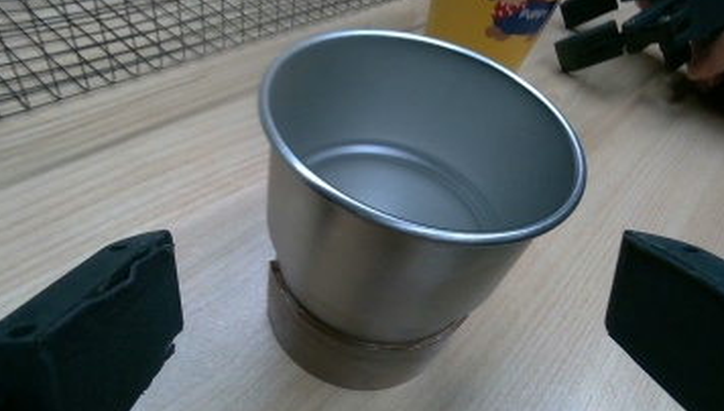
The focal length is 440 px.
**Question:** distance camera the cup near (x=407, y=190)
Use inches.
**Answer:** It's about 5.8 inches away.

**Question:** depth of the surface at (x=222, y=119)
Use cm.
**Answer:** It's 22.2 centimeters away.

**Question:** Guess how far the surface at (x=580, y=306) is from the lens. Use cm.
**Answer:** Roughly 18.6 centimeters.

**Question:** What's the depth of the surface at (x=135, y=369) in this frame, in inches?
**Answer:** Estimated at 2.8 inches.

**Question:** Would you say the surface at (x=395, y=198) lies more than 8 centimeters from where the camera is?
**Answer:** Yes.

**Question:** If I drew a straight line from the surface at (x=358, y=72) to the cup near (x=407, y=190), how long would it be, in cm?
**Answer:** Just about 4.1 centimeters.

